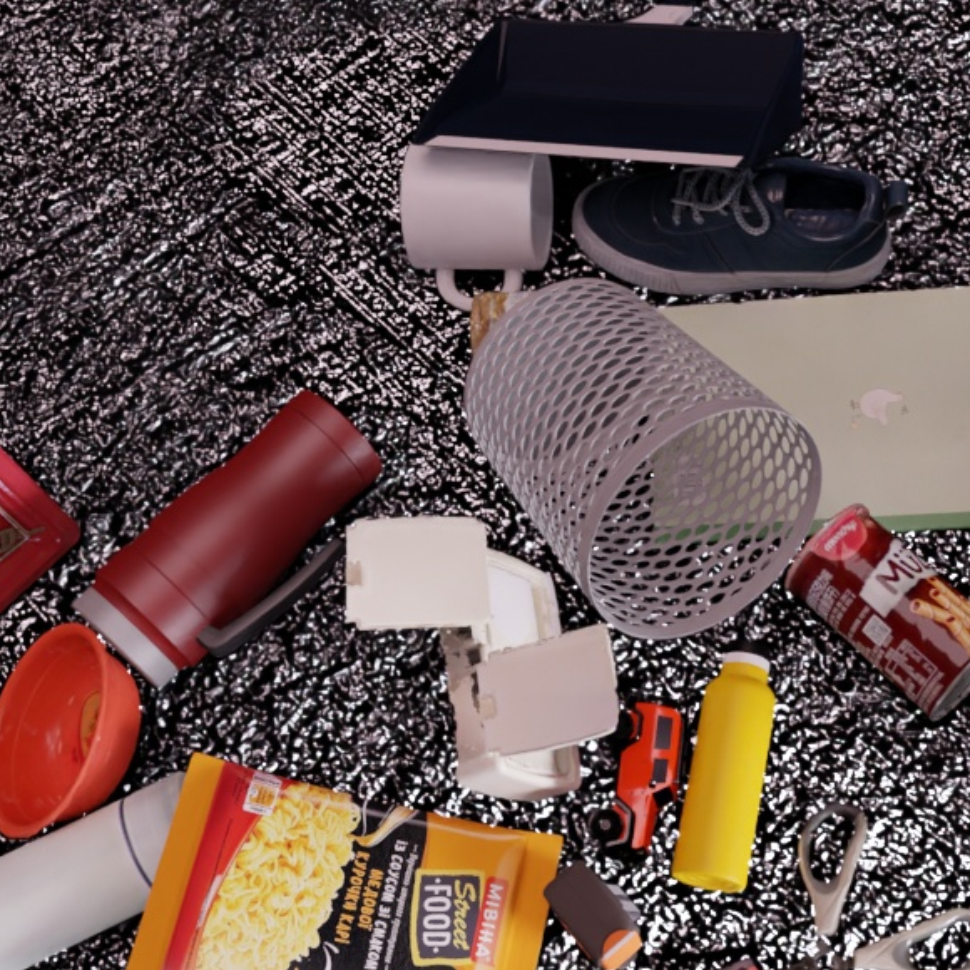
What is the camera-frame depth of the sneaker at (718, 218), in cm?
106.4
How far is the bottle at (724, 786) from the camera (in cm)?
90.7
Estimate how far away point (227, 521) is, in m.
0.94
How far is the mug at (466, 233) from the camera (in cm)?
108.8
